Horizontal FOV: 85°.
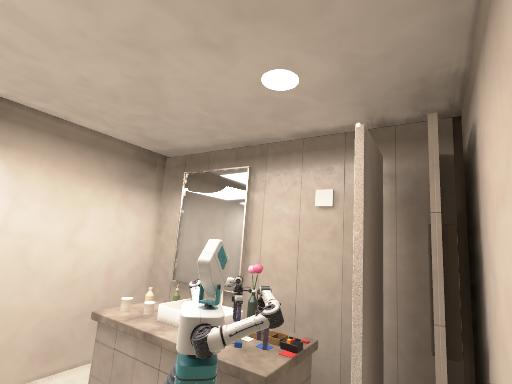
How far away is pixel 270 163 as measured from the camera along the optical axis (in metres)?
3.25

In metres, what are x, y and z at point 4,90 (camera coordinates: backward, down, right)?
(-2.580, -0.929, -2.302)

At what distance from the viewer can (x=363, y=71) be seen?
75.24 inches

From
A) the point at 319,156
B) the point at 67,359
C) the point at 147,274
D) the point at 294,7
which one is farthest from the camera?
the point at 147,274

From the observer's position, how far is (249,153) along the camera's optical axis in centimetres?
344.0

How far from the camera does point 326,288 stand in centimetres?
265.4

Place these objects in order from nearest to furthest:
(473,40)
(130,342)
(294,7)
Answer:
1. (294,7)
2. (473,40)
3. (130,342)

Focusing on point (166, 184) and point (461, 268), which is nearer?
point (461, 268)

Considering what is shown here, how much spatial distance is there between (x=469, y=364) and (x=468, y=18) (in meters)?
2.33

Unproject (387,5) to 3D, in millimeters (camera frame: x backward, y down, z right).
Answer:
(-1382, -914, 645)

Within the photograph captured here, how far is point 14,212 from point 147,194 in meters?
1.53

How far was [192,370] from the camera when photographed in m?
1.26

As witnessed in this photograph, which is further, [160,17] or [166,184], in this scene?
[166,184]

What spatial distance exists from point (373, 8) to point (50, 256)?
141.73 inches

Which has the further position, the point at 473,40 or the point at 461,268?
the point at 461,268

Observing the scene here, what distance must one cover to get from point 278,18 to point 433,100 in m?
1.46

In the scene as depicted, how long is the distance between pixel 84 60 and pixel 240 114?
1297 mm

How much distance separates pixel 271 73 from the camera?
6.591ft

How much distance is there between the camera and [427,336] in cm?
217.9

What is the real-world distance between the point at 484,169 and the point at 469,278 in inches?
50.07

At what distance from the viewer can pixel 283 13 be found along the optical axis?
1477 mm

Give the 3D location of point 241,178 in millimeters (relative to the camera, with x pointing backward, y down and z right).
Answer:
(-3385, -162, -174)

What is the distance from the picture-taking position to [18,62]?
6.928ft
